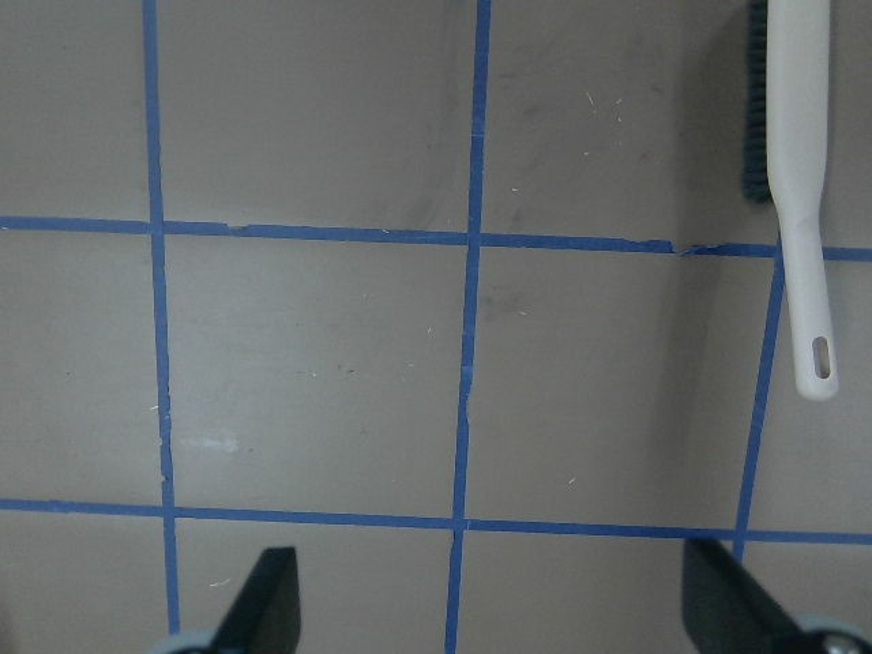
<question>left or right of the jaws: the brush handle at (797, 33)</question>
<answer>right</answer>
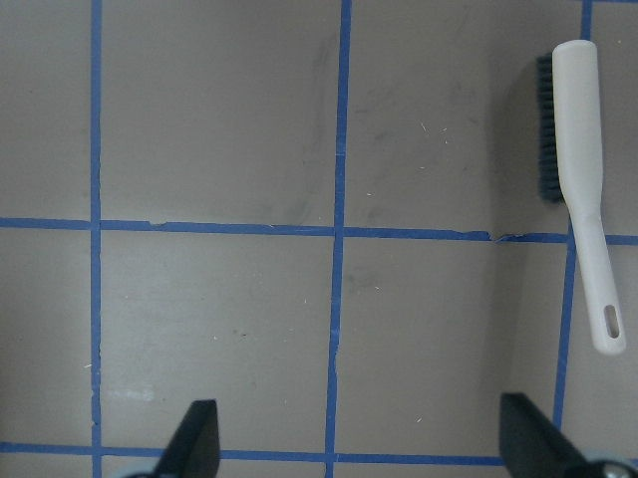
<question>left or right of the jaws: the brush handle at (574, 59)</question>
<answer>right</answer>
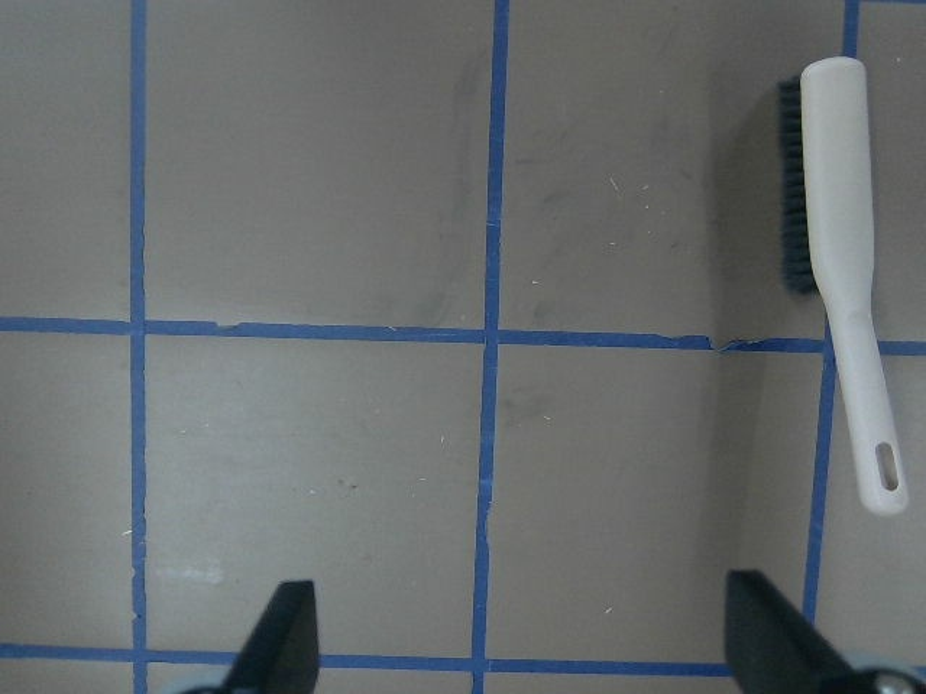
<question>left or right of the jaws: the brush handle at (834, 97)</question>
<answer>right</answer>
